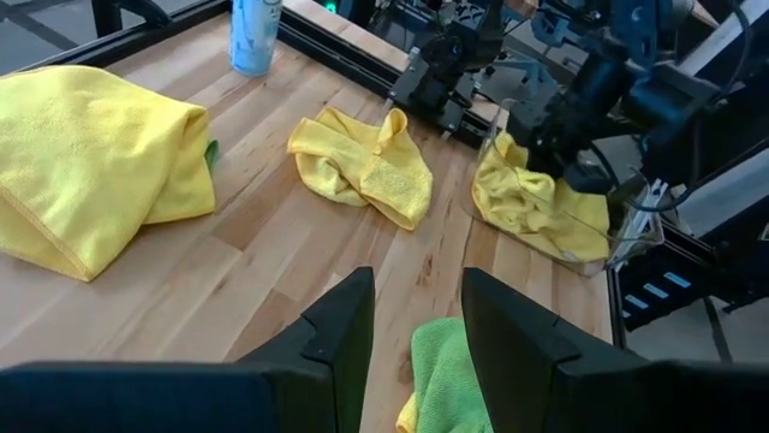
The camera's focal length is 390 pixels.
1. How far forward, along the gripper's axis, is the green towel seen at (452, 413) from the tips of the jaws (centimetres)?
Approximately 15.8 cm
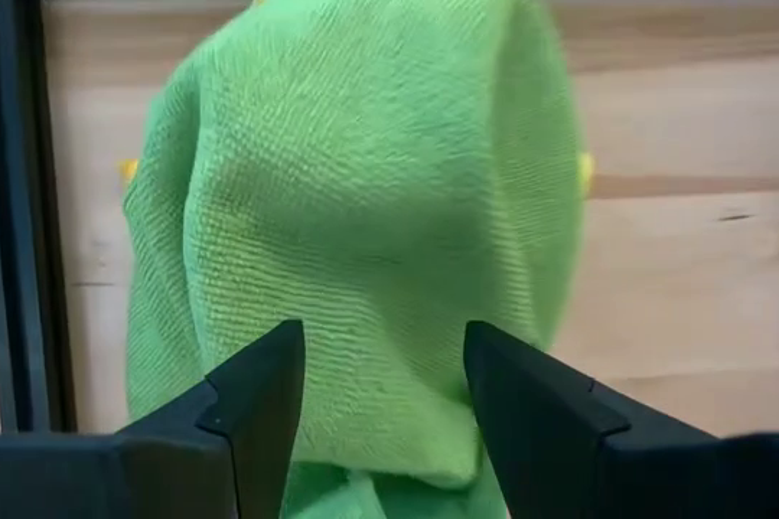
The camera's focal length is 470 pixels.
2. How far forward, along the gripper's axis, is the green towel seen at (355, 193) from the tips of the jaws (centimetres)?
Approximately 2.9 cm
